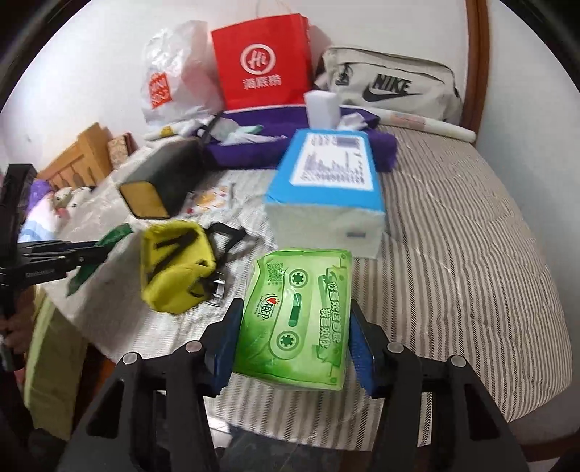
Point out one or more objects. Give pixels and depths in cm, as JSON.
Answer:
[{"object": "blue tissue box", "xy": [326, 196], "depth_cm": 15.5}, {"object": "light green tissue pack", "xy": [297, 320], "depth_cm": 9.8}]

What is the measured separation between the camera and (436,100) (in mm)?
352

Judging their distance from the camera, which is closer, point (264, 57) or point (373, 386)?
point (373, 386)

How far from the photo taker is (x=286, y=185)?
0.552 feet

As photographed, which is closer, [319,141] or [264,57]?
[319,141]

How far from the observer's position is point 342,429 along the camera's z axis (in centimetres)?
10.5

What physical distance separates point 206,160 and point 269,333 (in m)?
0.296

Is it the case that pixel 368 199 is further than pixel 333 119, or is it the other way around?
pixel 333 119

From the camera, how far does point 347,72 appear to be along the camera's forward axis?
38.6 centimetres

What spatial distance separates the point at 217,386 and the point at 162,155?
0.298 m

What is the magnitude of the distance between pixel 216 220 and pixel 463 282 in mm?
263

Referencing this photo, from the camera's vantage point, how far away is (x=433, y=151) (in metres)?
0.332

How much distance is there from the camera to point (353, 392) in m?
0.122

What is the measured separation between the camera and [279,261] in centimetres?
11.7

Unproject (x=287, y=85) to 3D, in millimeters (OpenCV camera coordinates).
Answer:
(-18, -396, 442)

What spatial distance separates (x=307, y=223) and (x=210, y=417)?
0.528 feet

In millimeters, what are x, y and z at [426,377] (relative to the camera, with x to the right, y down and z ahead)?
(48, 47, 60)

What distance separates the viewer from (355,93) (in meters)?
0.403
